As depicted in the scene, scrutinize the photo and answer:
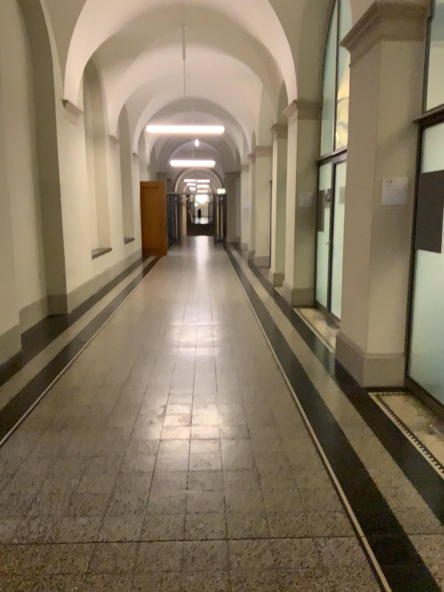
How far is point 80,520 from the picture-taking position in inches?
95.2

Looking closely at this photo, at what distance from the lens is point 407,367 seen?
4328mm

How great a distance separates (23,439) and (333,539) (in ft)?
6.84

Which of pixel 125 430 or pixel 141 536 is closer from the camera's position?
pixel 141 536

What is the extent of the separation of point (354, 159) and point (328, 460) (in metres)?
2.46

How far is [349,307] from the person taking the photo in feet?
14.4

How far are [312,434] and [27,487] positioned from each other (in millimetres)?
1788

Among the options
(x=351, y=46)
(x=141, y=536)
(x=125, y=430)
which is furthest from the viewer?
(x=351, y=46)

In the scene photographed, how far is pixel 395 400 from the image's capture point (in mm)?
3908

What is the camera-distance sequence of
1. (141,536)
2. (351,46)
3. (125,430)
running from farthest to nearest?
(351,46) → (125,430) → (141,536)

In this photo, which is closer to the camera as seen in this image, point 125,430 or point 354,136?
point 125,430

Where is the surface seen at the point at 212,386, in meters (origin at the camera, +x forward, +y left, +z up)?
(4.21, 0.09, -0.79)

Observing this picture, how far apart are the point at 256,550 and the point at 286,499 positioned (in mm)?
427

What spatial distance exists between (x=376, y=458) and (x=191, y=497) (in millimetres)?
1171

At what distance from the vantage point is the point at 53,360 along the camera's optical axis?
4.93 meters

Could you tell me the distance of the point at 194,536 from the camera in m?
2.30

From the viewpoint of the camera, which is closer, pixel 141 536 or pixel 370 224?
pixel 141 536

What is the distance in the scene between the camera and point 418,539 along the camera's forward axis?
2.28 metres

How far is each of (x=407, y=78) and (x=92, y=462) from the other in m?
3.62

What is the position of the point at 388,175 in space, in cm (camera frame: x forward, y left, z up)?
(399, -134, 96)

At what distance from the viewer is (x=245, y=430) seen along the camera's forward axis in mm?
3395

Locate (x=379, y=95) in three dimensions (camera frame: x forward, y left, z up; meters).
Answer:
(3.88, -1.23, 1.57)

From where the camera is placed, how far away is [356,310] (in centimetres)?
428
